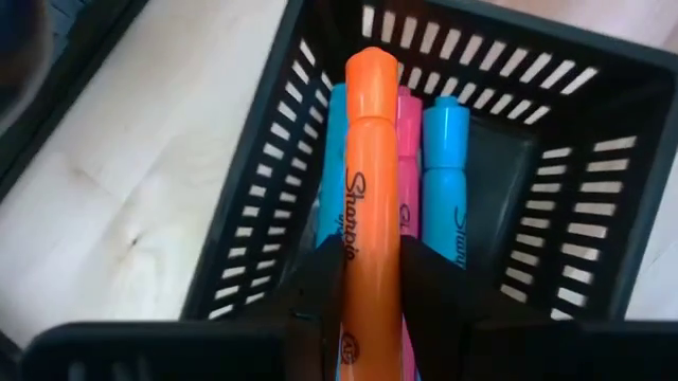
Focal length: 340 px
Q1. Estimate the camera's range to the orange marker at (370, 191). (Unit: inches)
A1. 3.7 in

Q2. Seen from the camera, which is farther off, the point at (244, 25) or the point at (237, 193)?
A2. The point at (244, 25)

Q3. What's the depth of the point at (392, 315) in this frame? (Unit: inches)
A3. 3.5 in

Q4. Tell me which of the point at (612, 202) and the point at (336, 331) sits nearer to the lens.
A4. The point at (336, 331)

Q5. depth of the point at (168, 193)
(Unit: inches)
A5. 6.2 in

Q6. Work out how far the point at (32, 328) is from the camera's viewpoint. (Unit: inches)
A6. 6.3 in

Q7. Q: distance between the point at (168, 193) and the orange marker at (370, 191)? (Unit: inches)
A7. 4.2 in

